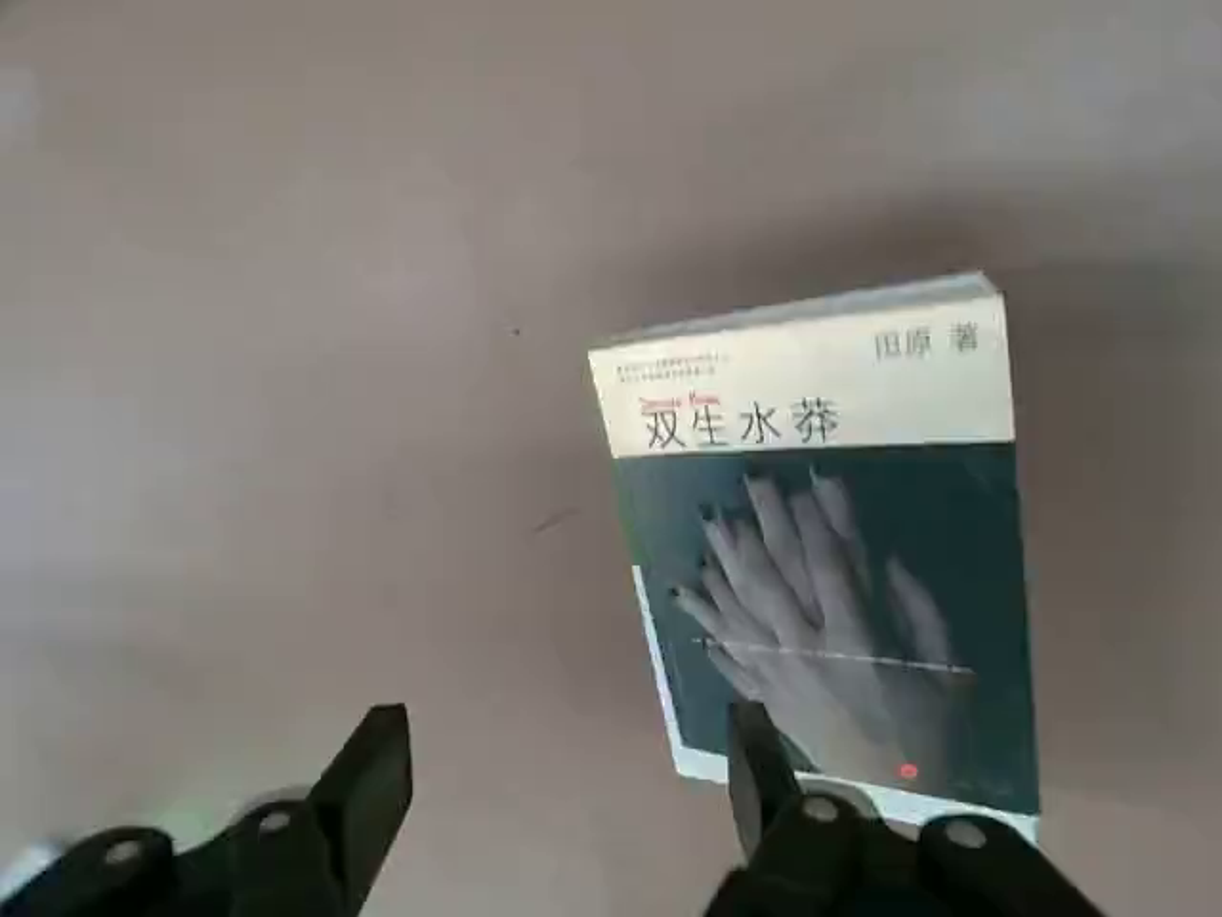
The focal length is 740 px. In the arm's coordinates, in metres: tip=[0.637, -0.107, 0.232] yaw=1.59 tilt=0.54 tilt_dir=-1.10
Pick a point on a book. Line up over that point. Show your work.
Book: at (831, 554)
Going straight down, the gripper lands at: (798, 467)
Offset right in the image ≈ 0.016 m
Offset up in the image ≈ -0.037 m
Image right, in the arm's axes = (cos(yaw), sin(yaw)) = (cos(1.59), sin(1.59)) = (-0.019, 1.000)
Image up, in the arm's axes = (-sin(yaw), cos(yaw)) = (-1.000, -0.019)
Move = offset right * image right + offset up * image up = 0.016 * (-0.019, 1.000) + (-0.037) * (-1.000, -0.019) = (0.037, 0.017) m
Target = tip + move = (0.637, -0.107) + (0.037, 0.017) = (0.674, -0.090) m
Distance to move = sqrt(0.037^2 + 0.017^2) = 0.041 m
Already lined up (within 0.02 m)? 0.041 >= 0.02, so no
